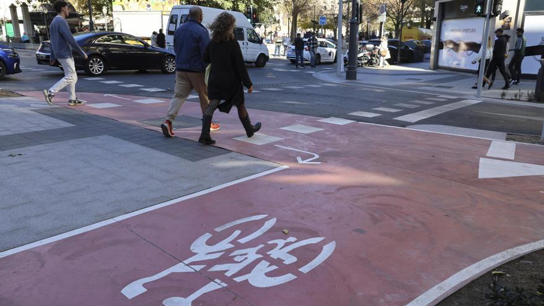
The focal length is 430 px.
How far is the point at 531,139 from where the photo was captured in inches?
300

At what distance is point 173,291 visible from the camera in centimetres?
278

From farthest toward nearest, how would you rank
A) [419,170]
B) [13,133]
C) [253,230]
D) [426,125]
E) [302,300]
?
[426,125], [13,133], [419,170], [253,230], [302,300]

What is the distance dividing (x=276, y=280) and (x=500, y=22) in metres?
18.8

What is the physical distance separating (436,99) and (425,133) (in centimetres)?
534

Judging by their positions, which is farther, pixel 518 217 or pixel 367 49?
pixel 367 49

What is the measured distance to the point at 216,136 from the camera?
698 cm

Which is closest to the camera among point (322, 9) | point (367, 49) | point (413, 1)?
point (367, 49)

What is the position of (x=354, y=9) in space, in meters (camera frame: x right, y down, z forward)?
(3.37, -5.84, 17.37)

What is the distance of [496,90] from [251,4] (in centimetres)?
2698

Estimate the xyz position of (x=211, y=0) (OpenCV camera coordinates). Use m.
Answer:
(-5.04, -12.64, 35.47)

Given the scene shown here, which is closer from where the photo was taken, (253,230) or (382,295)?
(382,295)

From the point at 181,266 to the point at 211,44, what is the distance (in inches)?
151

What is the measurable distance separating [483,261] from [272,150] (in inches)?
136

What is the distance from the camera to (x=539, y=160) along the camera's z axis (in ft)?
20.3

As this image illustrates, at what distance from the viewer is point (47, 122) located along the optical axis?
752cm

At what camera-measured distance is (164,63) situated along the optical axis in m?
17.6

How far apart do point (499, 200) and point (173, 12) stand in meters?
17.9

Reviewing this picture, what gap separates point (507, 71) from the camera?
17384 millimetres

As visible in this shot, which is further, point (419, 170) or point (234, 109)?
point (234, 109)

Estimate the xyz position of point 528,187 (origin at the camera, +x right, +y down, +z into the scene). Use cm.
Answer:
(300, 40, 499)

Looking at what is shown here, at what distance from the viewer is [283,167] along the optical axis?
5394 mm

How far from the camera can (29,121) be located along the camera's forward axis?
7550mm
